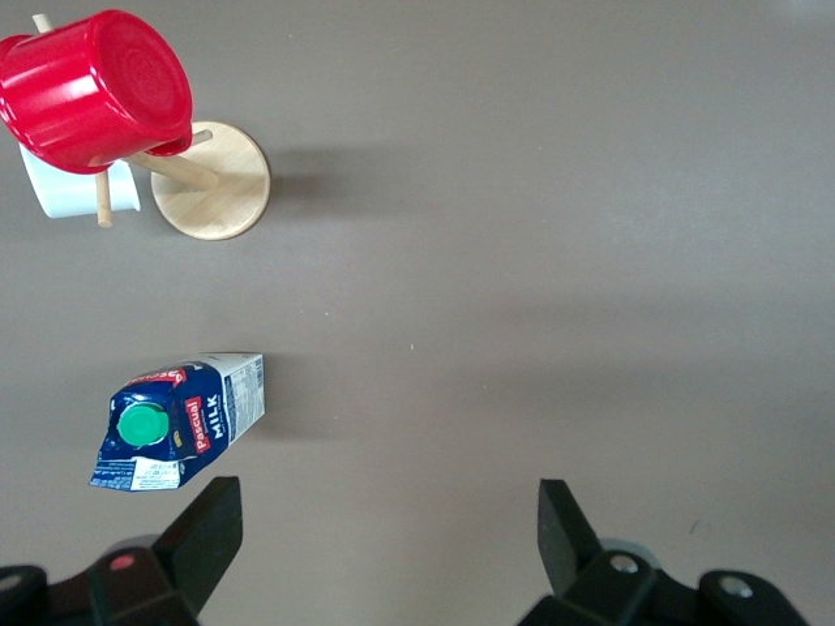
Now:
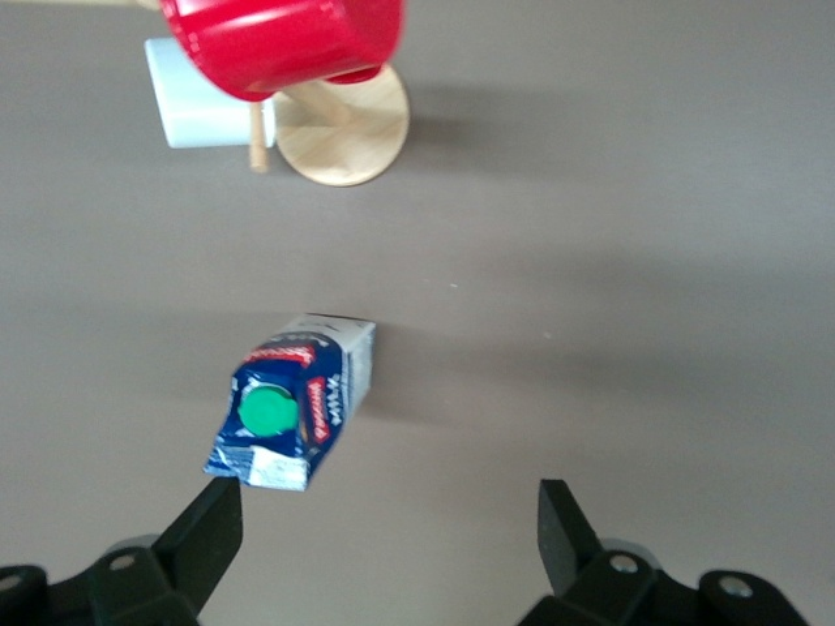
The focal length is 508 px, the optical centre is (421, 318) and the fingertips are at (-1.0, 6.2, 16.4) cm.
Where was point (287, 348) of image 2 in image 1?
[161, 373]
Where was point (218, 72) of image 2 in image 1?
[53, 157]
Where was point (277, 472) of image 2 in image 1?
[154, 476]
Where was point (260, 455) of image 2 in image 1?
[140, 464]
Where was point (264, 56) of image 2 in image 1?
[81, 143]
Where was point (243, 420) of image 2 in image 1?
[121, 435]
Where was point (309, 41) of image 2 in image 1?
[109, 130]
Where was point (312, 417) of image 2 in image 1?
[193, 432]
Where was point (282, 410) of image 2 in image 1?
[155, 422]
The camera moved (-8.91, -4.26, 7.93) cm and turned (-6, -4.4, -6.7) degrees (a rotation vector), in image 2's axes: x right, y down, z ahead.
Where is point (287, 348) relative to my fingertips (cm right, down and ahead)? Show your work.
In image 1: (161, 373)
Lens distortion: small
With the camera's turn undone = (161, 373) rotated by (6, 4.4, 6.7) degrees = (208, 291)
Parallax in x = 208 − 287 = -79 px
Pixels from centre = 208 − 421 = -213 px
Depth = (focal length × move right − pixels from centre × move ahead) ÷ parallax = (508 × (-8.91) − (-213) × 7.93) ÷ (-79) = (-4526.28 − (-1689.09)) ÷ (-79) = -2837.19 ÷ (-79) = 35.9 cm
Right of the camera = (x − centre x) × depth ÷ focal length = (287 − 421) × 35.9 ÷ 508 = -9.5 cm
Down from the camera = (y − centre y) × depth ÷ focal length = (348 − 318) × 35.9 ÷ 508 = 2.1 cm
Offset = (right, down, depth) − fingertips = (-9.5, 2.1, 35.9) − (-1.0, 6.2, 16.4) = (-8.5, -4.1, 19.5) cm
Would the fingertips close on that exact spot? no
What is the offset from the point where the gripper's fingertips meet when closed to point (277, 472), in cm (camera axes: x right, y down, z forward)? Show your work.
In image 1: (154, 476)
Lens distortion: small
With the camera's turn undone = (154, 476) rotated by (6, 4.4, 6.7) degrees = (195, 387)
Parallax in y = 387 − 472 = -85 px
Pixels from centre = 387 − 318 = 69 px
Depth = (focal length × move down − pixels from centre × move ahead) ÷ parallax = (508 × (-4.26) − 69 × 7.93) ÷ (-85) = (-2164.08 − 547.17) ÷ (-85) = -2711.25 ÷ (-85) = 31.9 cm
Right of the camera = (x − centre x) × depth ÷ focal length = (277 − 421) × 31.9 ÷ 508 = -9.0 cm
Down from the camera = (y − centre y) × depth ÷ focal length = (472 − 318) × 31.9 ÷ 508 = 9.7 cm
Offset = (right, down, depth) − fingertips = (-9.0, 9.7, 31.9) − (-1.0, 6.2, 16.4) = (-8.0, 3.5, 15.5) cm
Would the fingertips close on that exact spot? no
